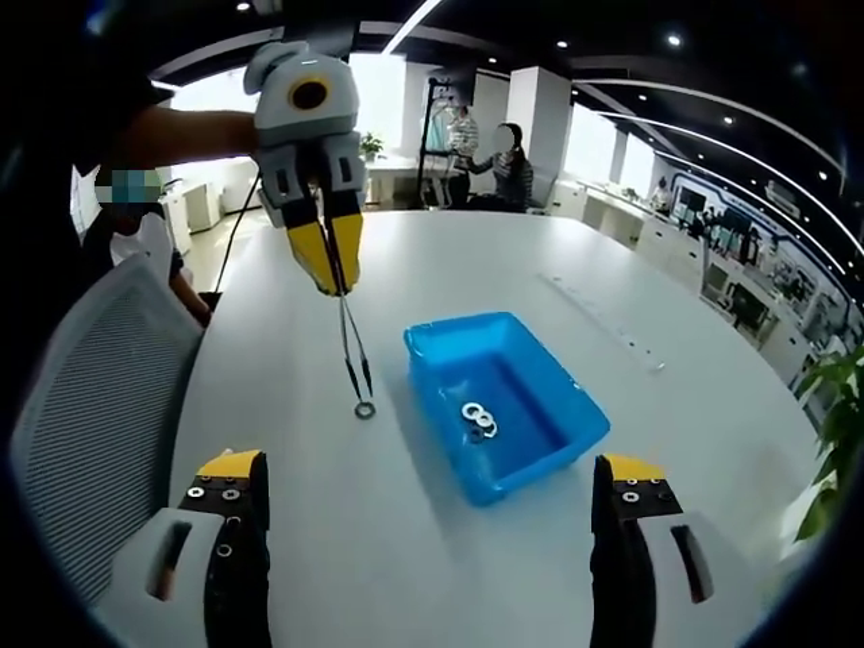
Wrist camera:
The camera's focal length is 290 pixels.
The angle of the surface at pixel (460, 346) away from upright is 9°.
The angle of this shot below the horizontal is 36°.
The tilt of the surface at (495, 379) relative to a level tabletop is 2°.
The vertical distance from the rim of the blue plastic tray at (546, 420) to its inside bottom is 5 cm.
